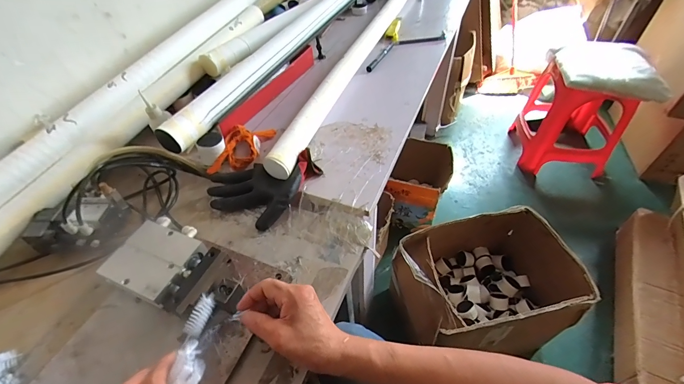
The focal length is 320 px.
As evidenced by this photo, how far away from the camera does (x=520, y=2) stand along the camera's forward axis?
2012 millimetres

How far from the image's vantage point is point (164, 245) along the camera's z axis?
46.8cm

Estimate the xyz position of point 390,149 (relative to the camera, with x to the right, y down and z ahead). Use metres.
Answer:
(0.094, -0.082, 0.626)

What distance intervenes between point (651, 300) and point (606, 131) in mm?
850

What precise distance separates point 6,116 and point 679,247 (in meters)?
1.69

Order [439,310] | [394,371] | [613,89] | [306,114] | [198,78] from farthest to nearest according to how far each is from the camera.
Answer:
1. [613,89]
2. [439,310]
3. [198,78]
4. [306,114]
5. [394,371]

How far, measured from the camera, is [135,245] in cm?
47.4

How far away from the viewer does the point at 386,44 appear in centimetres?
90.8

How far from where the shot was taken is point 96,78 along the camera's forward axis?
26.18 inches

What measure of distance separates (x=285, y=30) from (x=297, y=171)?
0.40 meters

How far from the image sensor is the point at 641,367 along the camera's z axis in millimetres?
882

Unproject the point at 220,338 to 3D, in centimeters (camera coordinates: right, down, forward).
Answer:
(-15.5, 18.8, 41.5)

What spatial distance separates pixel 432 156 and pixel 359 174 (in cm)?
78.7

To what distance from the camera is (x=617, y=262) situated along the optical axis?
1.18m

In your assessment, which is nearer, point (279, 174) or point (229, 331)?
point (229, 331)

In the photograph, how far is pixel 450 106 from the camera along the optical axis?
1.67 metres

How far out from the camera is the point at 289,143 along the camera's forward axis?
581 millimetres

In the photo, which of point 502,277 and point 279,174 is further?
point 502,277

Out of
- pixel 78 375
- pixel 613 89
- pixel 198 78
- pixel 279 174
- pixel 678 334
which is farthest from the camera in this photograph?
pixel 613 89

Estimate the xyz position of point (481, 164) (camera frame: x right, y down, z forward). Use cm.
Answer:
(69.2, -13.8, 160.5)

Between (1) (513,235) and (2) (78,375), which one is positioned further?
(1) (513,235)

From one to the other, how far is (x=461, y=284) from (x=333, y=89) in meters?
0.74

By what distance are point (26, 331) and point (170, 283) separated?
221 millimetres
